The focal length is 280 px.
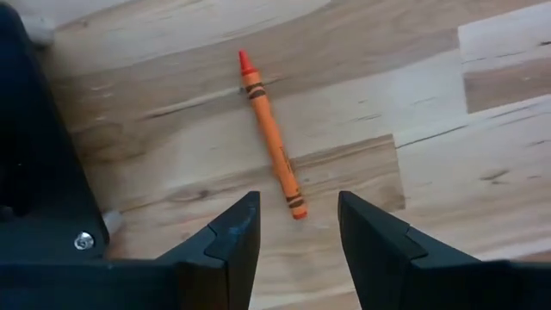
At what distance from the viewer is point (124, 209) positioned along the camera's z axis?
16.1cm

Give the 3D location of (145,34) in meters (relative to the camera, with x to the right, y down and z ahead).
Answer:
(-0.067, -0.062, 0.140)

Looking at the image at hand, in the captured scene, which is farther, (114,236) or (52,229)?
(114,236)

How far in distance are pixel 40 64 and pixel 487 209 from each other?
0.833 ft

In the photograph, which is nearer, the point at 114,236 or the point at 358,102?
the point at 358,102

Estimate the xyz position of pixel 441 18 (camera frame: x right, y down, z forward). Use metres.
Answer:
(0.080, -0.068, 0.134)

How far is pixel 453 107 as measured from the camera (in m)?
0.143

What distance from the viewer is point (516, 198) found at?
0.152m

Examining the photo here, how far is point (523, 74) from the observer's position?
0.454ft

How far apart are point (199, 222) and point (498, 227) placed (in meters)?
0.170

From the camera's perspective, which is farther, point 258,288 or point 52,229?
point 258,288

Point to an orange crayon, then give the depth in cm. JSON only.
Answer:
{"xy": [272, 148], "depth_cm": 14.5}

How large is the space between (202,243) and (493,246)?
0.566 ft

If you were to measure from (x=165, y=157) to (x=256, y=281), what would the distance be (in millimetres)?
91

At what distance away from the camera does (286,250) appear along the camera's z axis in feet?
0.534

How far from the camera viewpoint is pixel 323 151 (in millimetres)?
150

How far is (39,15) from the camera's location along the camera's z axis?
0.140 metres

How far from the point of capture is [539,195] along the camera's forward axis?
15.1cm
